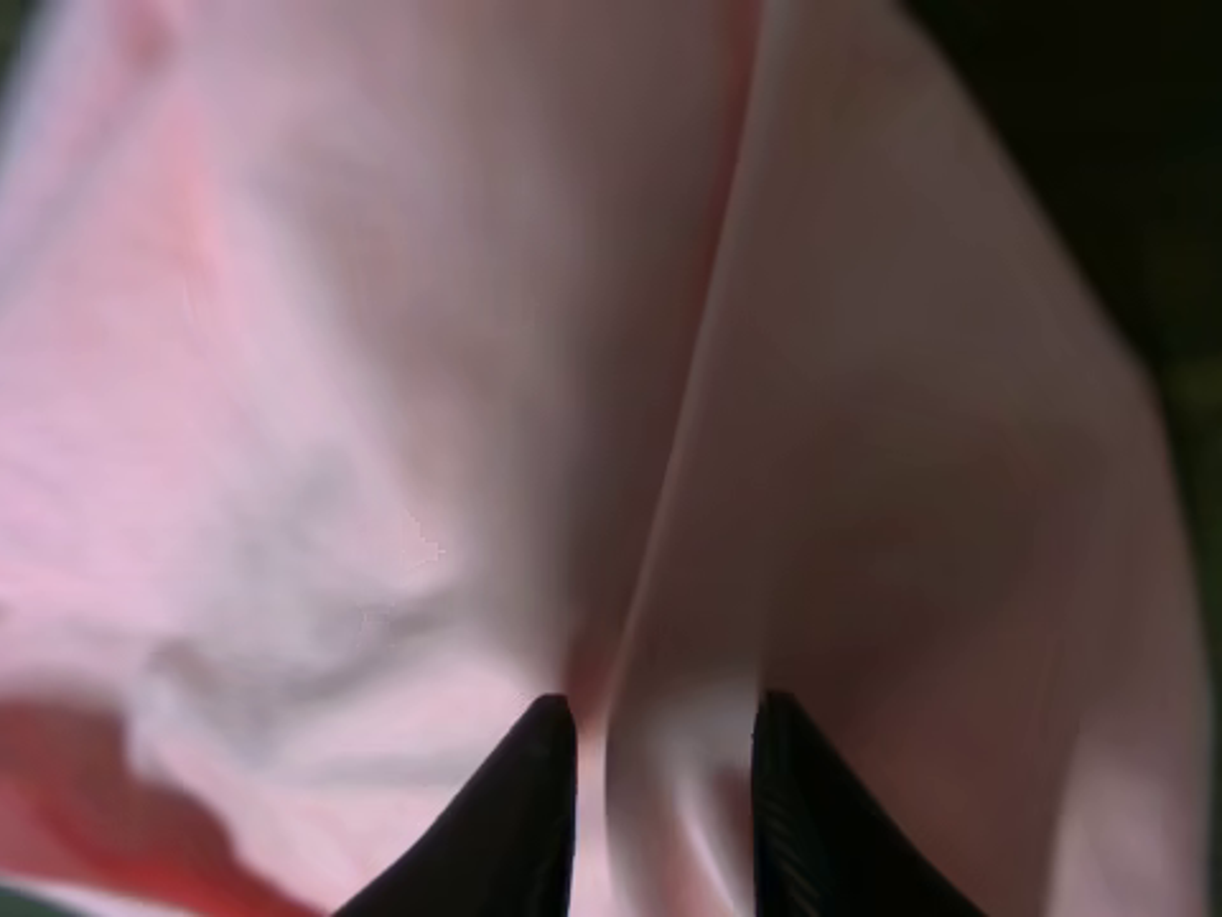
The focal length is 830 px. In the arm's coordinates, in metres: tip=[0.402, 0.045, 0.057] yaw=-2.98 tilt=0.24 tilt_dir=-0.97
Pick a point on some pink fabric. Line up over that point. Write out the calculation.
Pink fabric: at (510, 352)
Spot straight below the gripper: (701, 561)
Error right in the picture ≈ -0.035 m
Error up in the picture ≈ 0.040 m
Picture right, in the arm's axes = (cos(yaw), sin(yaw)) = (cos(-2.98), sin(-2.98)) = (-0.987, -0.161)
Picture up, in the arm's axes = (-sin(yaw), cos(yaw)) = (0.161, -0.987)
Move = error right · picture right + error up · picture up = -0.035 · (-0.987, -0.161) + 0.040 · (0.161, -0.987) = (0.041, -0.034) m
Goal = tip + move = (0.402, 0.045) + (0.041, -0.034) = (0.443, 0.011) m
Distance to move = √(0.041² + (-0.034)²) = 0.053 m
Lined up already (within 0.02 m)? 0.053 ≥ 0.02, so no
